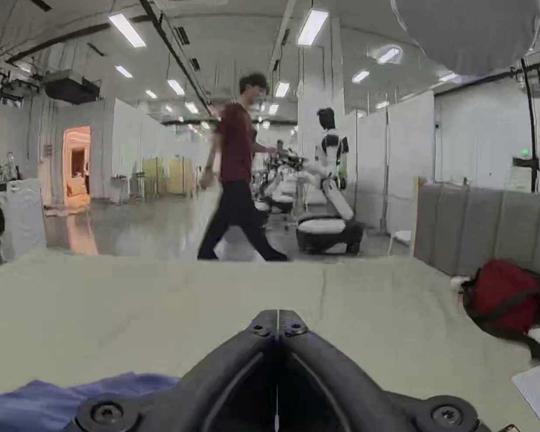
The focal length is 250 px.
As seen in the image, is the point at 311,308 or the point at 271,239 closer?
the point at 311,308

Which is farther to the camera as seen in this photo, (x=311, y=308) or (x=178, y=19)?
(x=178, y=19)

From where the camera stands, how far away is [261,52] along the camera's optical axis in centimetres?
673.7

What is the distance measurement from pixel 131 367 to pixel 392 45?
842.8 centimetres

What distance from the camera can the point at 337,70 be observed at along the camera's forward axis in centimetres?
537.0

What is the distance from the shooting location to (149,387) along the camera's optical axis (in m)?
0.342

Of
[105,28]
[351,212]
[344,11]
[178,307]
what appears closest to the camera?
[178,307]

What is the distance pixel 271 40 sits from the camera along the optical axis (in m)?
6.132

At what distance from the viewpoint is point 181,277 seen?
0.868m

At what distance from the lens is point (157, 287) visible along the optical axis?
765 mm

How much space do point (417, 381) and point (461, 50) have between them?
4.291ft

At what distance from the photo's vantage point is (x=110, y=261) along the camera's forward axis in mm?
947

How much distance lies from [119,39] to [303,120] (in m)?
6.029

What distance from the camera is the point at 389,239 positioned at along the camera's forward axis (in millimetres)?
2964

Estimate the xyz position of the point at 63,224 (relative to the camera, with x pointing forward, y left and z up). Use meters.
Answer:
(3.688, 3.964, -0.197)

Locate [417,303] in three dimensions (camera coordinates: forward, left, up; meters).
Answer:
(0.634, -0.444, -0.268)

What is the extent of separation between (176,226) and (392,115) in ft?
12.062

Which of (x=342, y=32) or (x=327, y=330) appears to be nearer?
(x=327, y=330)

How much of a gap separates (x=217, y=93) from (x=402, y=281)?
8944 millimetres

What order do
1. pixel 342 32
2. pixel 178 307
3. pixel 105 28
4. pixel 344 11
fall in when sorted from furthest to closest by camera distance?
pixel 342 32 → pixel 344 11 → pixel 105 28 → pixel 178 307

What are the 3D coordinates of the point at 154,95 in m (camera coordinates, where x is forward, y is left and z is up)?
(7.087, 3.875, 3.961)

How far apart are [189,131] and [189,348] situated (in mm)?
7902

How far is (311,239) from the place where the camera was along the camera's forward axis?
2.494 metres
